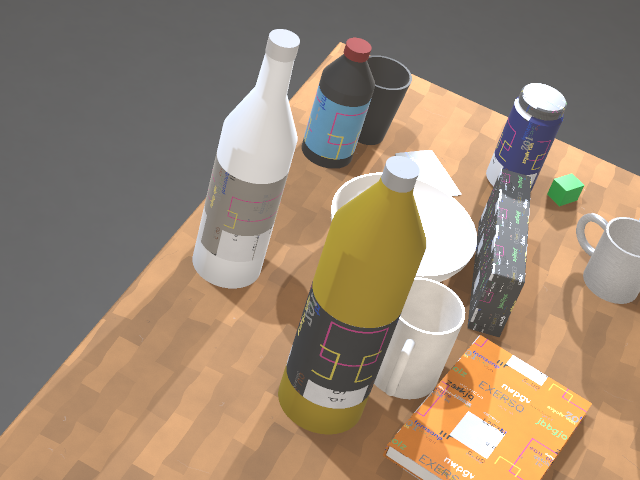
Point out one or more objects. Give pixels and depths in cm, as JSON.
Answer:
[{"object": "block", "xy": [565, 189], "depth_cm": 168.7}, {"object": "bottle", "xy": [340, 107], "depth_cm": 159.1}]

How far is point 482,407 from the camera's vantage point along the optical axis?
1.395m

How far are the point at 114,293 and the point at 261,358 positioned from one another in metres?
1.372

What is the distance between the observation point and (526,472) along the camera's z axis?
1.344m

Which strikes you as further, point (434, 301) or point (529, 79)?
point (529, 79)

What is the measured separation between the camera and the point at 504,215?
152.1 centimetres

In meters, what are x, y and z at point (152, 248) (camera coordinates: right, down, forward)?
(-0.349, 0.018, 2.845)

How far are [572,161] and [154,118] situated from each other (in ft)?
5.136

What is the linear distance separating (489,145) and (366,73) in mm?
254

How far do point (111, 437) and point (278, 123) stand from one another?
1.119 ft

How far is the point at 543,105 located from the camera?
1610 millimetres

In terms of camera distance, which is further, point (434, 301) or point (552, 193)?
point (552, 193)

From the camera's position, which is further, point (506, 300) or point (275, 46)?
point (506, 300)

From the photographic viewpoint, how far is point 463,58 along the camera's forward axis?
364.9cm

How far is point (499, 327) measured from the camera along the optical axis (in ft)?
4.899

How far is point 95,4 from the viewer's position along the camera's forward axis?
3.441 metres

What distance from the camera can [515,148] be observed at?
164.5 cm

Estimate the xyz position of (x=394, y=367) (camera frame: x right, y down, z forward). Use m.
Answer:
(0.073, 0.125, 1.336)
